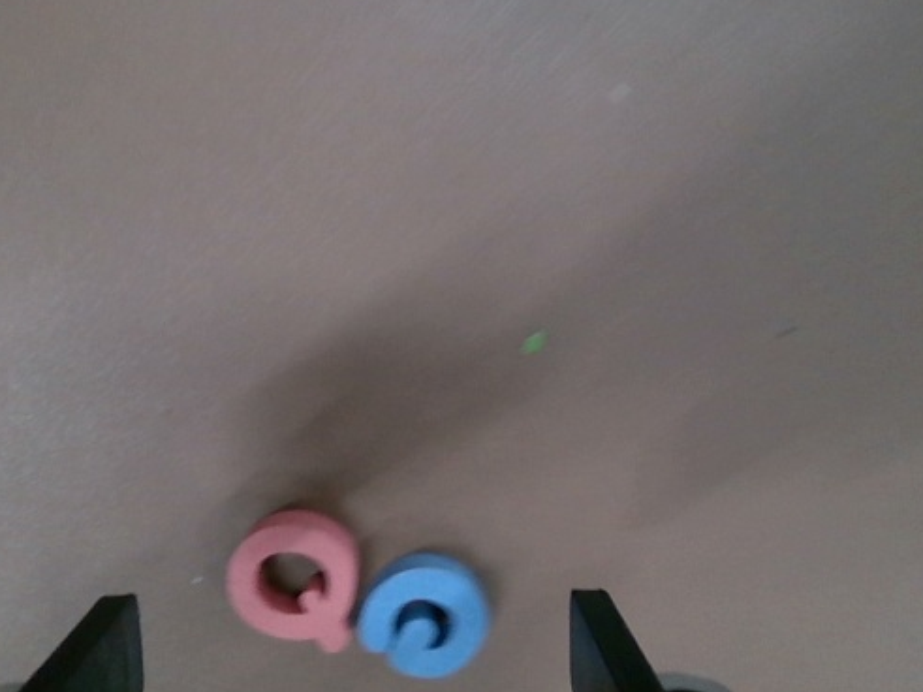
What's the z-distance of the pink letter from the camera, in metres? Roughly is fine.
0.19
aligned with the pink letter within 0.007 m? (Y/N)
N
